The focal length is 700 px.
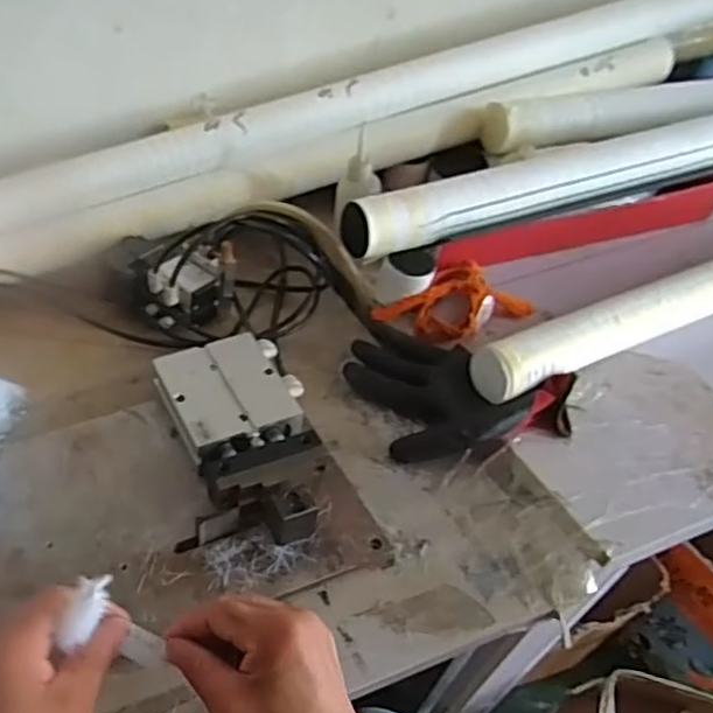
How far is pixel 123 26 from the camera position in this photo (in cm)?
72.7

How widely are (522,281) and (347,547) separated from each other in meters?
0.383

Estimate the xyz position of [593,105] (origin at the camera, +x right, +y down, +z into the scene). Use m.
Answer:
(0.246, -0.267, 0.927)

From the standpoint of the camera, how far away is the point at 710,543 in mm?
1504

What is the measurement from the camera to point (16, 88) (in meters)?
0.702

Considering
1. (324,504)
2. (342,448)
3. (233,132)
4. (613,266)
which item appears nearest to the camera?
(324,504)

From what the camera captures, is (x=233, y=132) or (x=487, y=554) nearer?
(x=487, y=554)

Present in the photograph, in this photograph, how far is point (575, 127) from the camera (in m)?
0.877

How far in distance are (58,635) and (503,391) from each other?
0.431 m

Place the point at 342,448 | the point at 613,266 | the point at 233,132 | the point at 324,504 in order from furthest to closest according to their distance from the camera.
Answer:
1. the point at 613,266
2. the point at 233,132
3. the point at 342,448
4. the point at 324,504

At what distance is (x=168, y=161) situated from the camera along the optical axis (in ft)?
2.450

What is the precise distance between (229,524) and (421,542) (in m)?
0.159

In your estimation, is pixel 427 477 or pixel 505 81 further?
pixel 505 81

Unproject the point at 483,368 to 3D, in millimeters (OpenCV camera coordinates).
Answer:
(102, 18, 659)

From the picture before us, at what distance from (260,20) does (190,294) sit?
1.076ft

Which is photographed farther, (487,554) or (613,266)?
(613,266)

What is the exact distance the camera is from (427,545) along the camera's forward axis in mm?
574

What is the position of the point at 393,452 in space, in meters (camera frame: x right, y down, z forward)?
(0.027, 0.090, 0.635)

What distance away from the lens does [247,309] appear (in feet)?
2.461

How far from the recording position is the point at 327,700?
360 millimetres

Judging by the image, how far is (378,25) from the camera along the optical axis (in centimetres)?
91.3

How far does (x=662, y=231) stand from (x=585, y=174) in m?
0.221

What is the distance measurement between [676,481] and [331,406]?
291 mm
